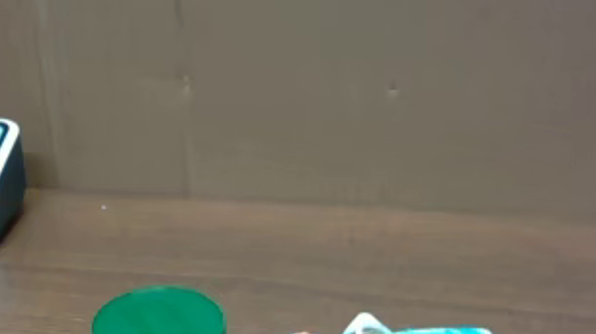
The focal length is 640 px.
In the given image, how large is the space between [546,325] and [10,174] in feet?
1.494

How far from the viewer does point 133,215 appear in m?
0.599

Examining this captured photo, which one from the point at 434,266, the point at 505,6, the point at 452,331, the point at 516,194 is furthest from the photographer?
the point at 516,194

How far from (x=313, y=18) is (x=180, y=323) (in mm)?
357

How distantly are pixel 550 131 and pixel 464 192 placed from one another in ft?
0.285

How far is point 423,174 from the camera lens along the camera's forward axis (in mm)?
619

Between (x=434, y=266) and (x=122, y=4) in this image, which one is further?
(x=122, y=4)

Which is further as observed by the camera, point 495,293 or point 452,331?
point 495,293

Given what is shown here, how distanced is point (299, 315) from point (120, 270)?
0.509ft

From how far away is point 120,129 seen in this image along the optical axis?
63.2 cm

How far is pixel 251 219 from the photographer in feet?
1.957

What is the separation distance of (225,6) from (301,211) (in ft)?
0.666

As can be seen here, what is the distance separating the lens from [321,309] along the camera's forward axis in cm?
46.0

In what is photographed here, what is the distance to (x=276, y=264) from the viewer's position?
20.46 inches

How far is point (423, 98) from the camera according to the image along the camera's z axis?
595 millimetres

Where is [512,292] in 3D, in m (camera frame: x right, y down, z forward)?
(0.155, 0.093, 0.492)

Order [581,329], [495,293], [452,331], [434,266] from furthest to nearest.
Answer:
[434,266], [495,293], [581,329], [452,331]

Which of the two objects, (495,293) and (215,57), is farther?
(215,57)

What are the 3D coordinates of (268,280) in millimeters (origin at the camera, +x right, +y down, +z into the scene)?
(-24, 89, 495)

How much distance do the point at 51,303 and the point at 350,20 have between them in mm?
347

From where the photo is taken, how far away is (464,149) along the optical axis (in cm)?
60.8

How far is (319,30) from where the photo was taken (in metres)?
0.582

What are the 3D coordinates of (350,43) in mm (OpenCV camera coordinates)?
(43, -107, 584)
